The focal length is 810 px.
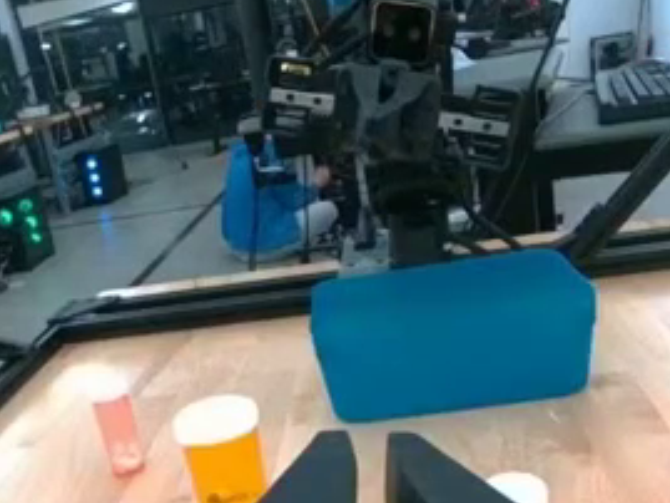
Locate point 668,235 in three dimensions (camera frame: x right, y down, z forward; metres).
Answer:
(0.310, -0.014, 0.771)

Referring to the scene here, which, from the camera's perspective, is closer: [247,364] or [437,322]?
[437,322]

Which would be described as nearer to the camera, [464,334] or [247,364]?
[464,334]

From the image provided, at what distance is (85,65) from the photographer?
521.3 cm

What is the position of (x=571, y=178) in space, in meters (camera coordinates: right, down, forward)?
(0.319, -0.097, 1.126)

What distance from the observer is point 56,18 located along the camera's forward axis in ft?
16.848

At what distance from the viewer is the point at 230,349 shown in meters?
0.702

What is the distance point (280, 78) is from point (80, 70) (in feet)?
16.379

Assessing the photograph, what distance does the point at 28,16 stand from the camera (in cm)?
511.7

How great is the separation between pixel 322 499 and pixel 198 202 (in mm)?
5600

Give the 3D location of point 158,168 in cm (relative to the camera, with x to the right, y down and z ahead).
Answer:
(-127.5, -58.9, 581.9)

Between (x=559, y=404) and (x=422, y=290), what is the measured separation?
0.117 meters

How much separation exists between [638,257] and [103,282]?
3.936 m

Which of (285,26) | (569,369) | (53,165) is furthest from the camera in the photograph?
(53,165)

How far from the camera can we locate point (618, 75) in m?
1.383

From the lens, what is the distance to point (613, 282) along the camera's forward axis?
28.59 inches

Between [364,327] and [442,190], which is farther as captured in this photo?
[442,190]

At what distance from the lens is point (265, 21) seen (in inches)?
50.28

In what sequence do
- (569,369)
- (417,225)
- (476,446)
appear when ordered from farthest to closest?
(417,225) > (569,369) > (476,446)

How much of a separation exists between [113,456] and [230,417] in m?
0.130

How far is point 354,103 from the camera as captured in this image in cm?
56.6

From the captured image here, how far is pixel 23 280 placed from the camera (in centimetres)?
465.7

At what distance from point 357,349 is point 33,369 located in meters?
0.353
